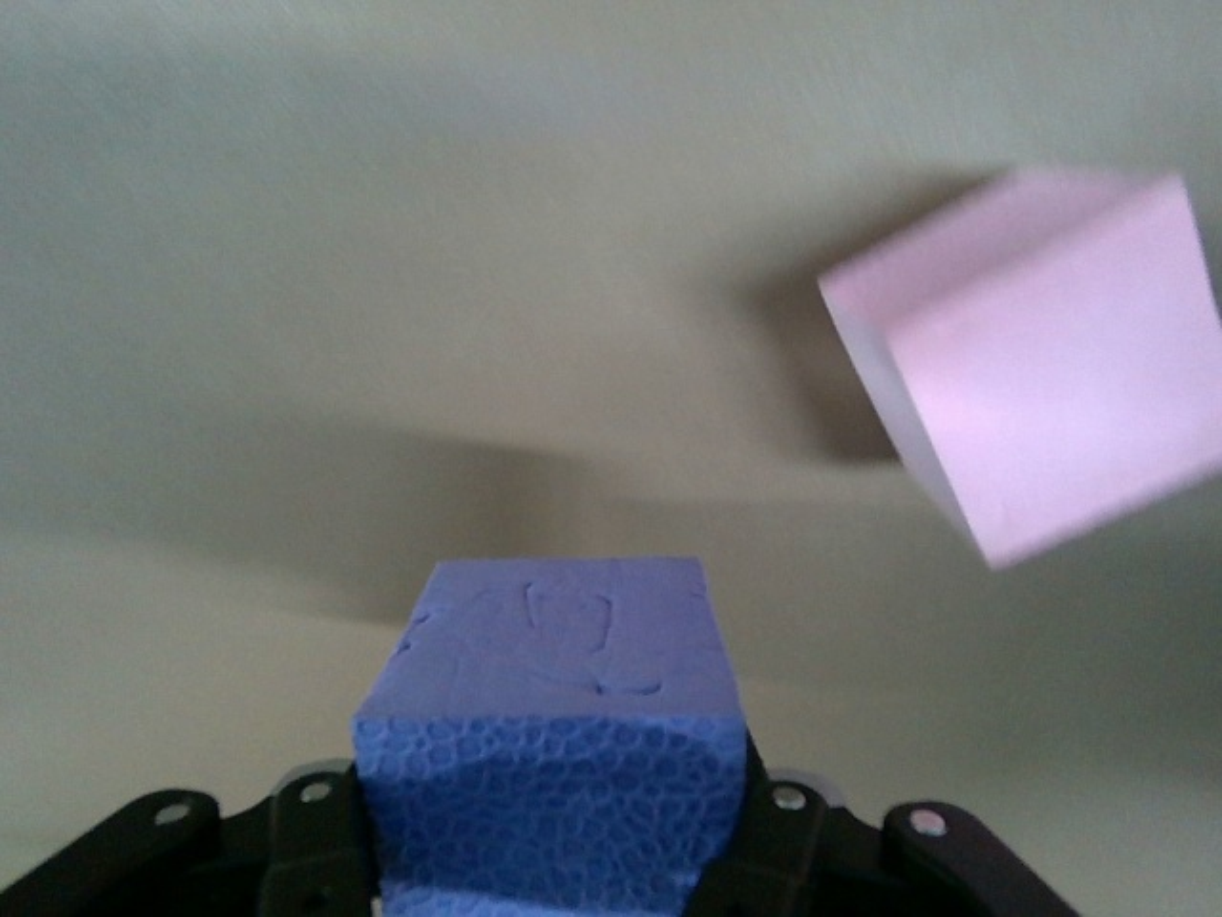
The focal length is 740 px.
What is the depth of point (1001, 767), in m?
0.269
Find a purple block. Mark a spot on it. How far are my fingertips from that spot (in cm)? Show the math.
Where the fingertips would meet: pixel (570, 746), depth ~ 16.4 cm
Purple block: pixel (1033, 333), depth ~ 14.2 cm
Ahead = object depth - fingertip depth = 14.2 - 16.4 = -2.2 cm
Right of the fingertips ~ 9.1 cm
Down from the fingertips ~ -8.8 cm
Straight-line distance = sqrt(ahead**2 + right**2 + down**2) = sqrt((-2.2)**2 + 9.1**2 + (-8.8)**2) = 12.8 cm
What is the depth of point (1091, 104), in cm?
18.1
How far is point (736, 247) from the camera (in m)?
0.196
